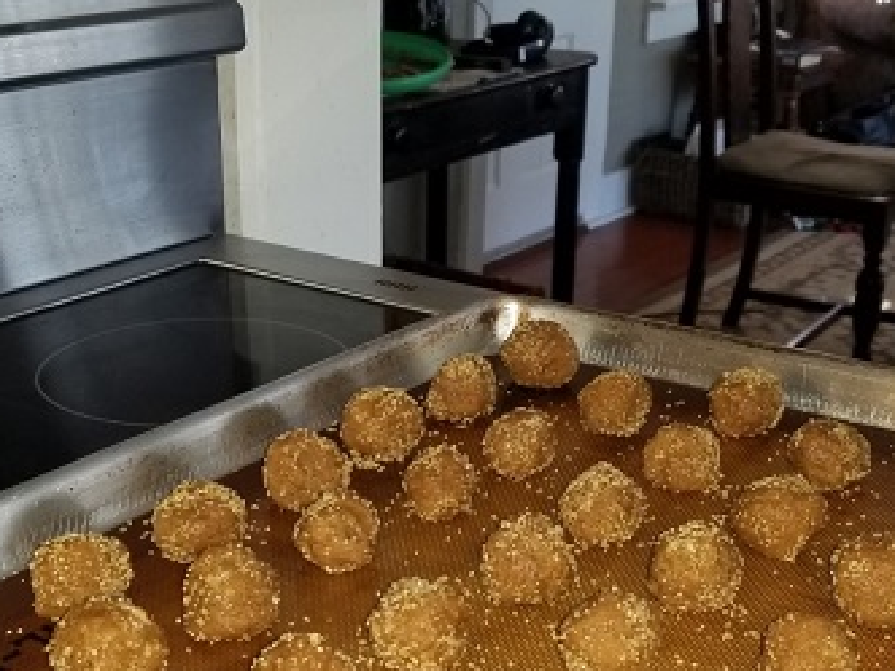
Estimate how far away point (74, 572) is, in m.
0.975
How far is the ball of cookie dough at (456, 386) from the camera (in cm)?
129.0
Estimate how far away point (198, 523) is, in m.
1.059
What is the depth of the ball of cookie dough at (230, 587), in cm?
97.8
